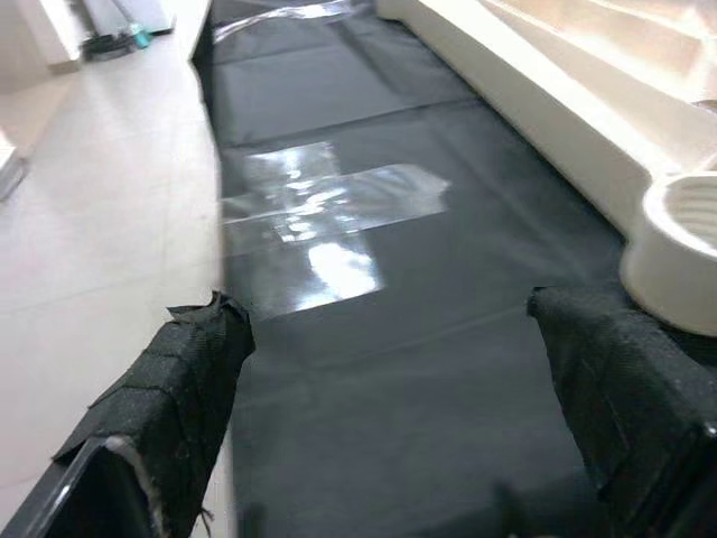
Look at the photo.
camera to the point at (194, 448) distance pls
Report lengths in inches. Around 3 in.
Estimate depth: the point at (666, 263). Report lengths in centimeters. About 16 cm from the camera.
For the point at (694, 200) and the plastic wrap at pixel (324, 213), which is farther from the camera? The plastic wrap at pixel (324, 213) is deeper.
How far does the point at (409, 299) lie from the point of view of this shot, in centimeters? Maybe 19 cm.
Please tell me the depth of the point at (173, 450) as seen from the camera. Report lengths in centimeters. Roughly 7 cm from the viewpoint.
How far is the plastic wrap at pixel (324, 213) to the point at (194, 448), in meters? That's roughly 0.17 m.
